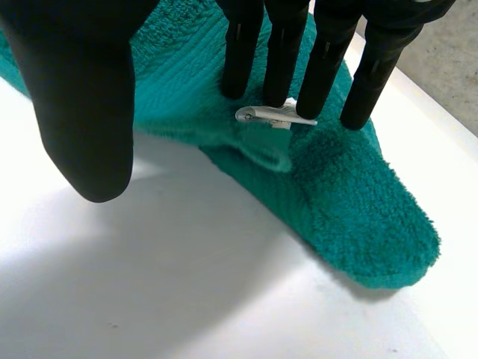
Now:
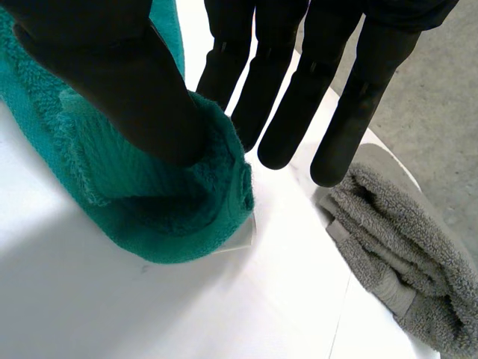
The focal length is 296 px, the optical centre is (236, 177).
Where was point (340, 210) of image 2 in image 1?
out of view
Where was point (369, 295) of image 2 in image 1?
out of view
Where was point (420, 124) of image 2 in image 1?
out of view
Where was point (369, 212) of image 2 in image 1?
out of view
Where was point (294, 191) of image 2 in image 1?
out of view
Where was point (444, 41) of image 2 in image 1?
out of view
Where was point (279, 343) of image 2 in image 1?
out of view
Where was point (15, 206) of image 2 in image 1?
[274, 325]
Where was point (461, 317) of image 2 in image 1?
out of view
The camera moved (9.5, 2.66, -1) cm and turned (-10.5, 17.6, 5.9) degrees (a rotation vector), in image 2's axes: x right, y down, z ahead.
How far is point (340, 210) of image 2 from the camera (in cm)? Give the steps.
In image 1: out of view, so can't triangulate
Estimated depth: about 28.4 cm
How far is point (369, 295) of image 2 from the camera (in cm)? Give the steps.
In image 1: out of view, so can't triangulate
Estimated depth: about 27.5 cm
